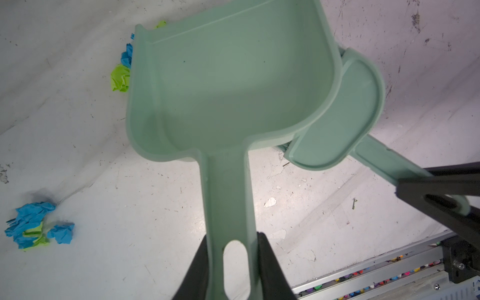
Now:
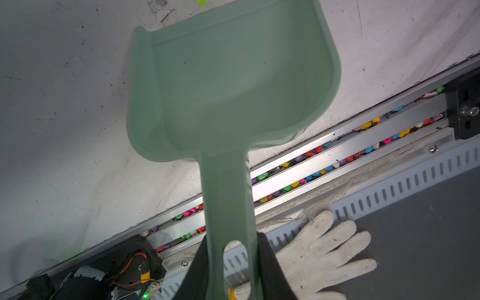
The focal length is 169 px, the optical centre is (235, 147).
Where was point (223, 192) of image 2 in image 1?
moved
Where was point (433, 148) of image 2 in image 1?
[437, 286]
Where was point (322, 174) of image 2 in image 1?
[361, 292]
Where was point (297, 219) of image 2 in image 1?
out of view
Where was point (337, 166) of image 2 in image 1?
[372, 287]
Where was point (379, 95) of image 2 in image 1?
[405, 241]
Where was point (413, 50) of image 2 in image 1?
[425, 217]
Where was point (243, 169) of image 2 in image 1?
moved
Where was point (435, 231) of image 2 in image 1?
out of view
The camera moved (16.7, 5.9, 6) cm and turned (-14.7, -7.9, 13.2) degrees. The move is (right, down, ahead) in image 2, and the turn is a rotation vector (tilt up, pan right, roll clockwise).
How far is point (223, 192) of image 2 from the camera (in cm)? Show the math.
In image 1: it moved, so can't triangulate
Depth by eye: about 8.0 cm
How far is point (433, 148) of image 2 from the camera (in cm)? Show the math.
In image 1: (437, 286)
Lens distortion: small, but non-square pixels can throw off triangulation
Depth by eye: about 21.0 cm
